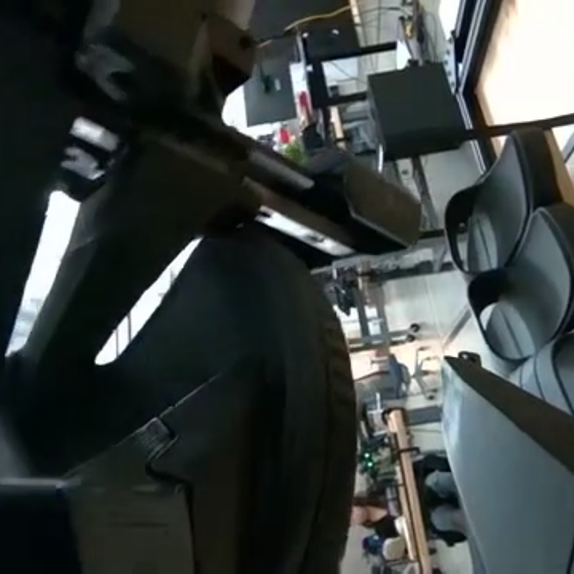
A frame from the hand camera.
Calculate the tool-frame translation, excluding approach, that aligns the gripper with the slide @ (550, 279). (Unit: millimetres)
176 right, 75 down
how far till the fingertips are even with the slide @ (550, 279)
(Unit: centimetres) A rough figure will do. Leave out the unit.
29
